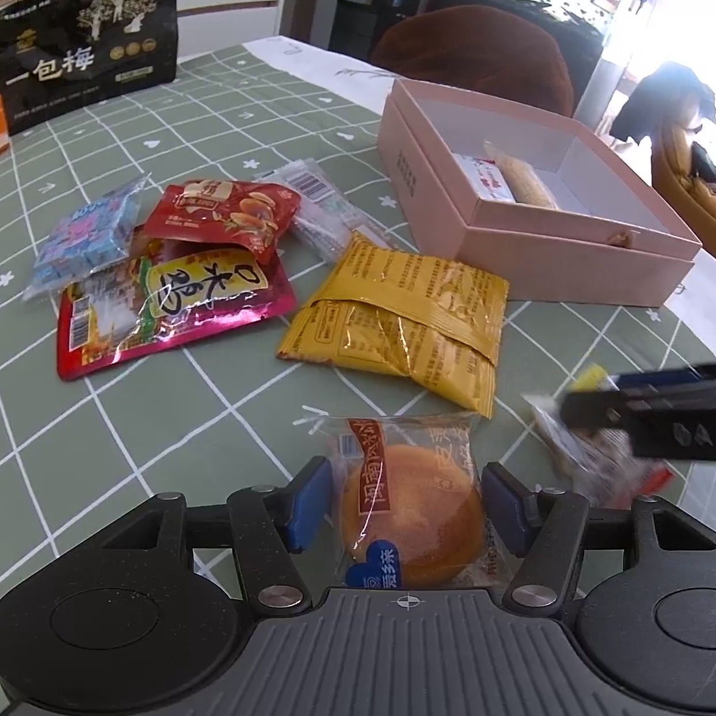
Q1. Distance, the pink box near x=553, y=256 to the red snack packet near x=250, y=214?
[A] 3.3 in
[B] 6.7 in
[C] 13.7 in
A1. B

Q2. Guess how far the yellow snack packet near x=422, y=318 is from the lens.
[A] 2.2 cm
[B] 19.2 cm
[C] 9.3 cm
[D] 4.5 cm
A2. B

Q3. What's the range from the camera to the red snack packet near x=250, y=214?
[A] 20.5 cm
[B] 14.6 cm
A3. A

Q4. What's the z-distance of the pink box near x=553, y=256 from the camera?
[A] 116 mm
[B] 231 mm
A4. B

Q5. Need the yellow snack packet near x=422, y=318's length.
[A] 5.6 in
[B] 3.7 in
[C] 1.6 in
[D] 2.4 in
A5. B

